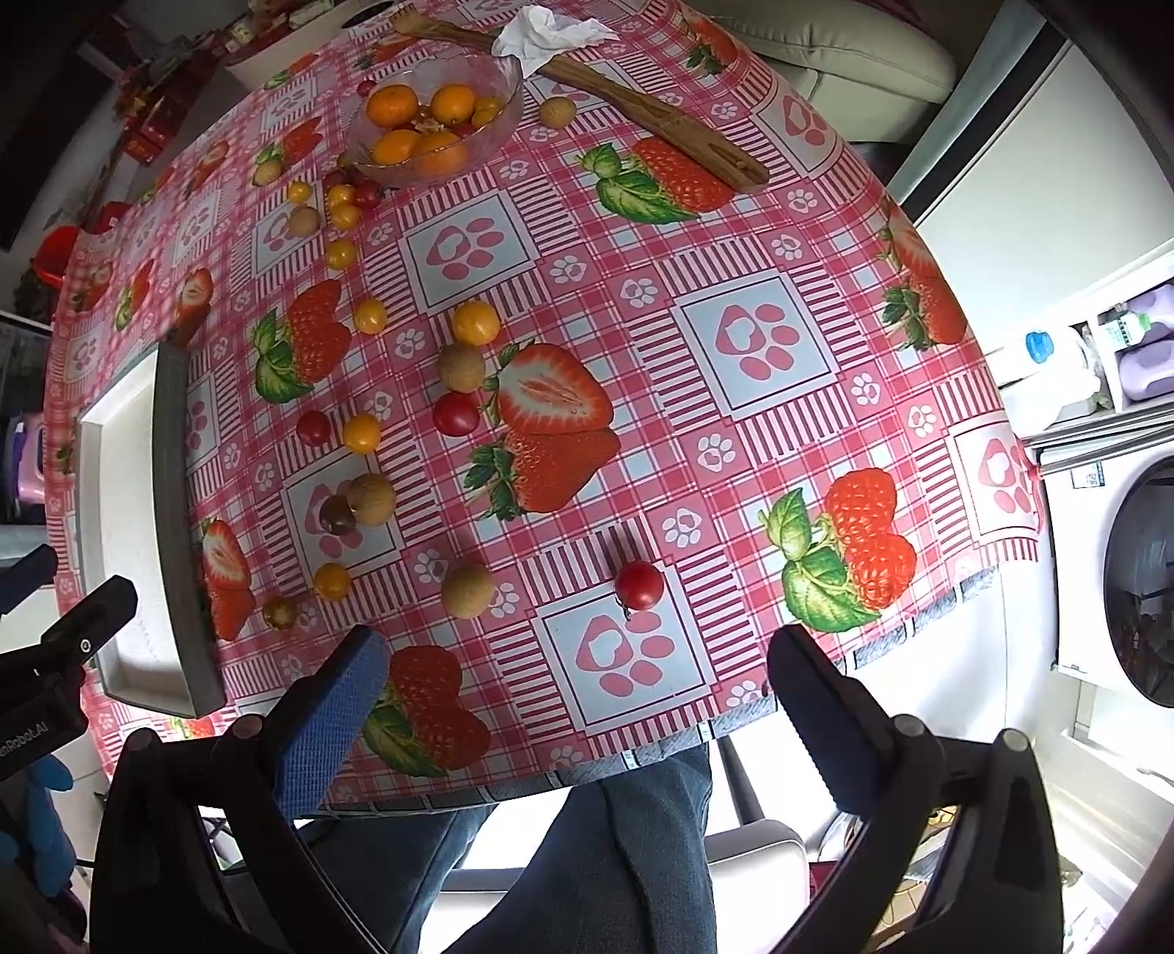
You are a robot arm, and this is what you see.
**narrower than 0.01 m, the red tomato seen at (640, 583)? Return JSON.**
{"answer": false}

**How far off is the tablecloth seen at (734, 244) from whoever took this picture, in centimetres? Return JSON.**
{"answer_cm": 21.8}

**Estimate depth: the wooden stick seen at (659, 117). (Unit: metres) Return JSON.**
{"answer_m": 0.216}

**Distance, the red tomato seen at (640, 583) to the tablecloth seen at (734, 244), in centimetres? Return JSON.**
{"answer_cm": 19.6}

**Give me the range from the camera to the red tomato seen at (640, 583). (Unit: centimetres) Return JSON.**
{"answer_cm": 20.0}

